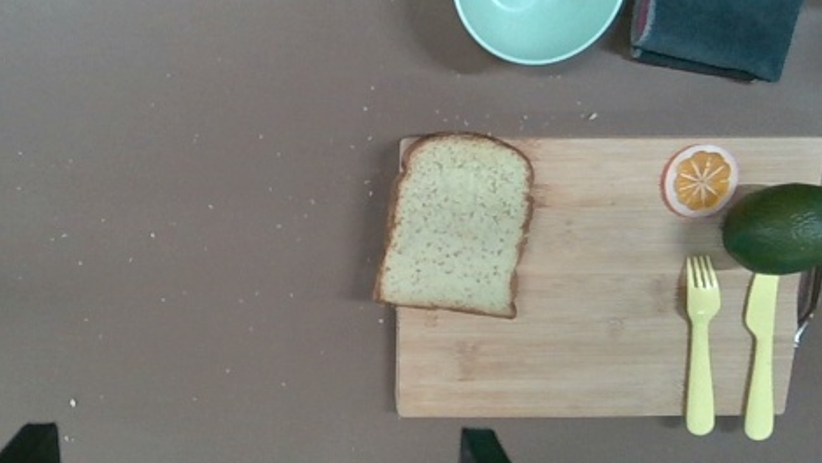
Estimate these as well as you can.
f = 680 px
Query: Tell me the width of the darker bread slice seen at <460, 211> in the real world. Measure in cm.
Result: 10.7 cm
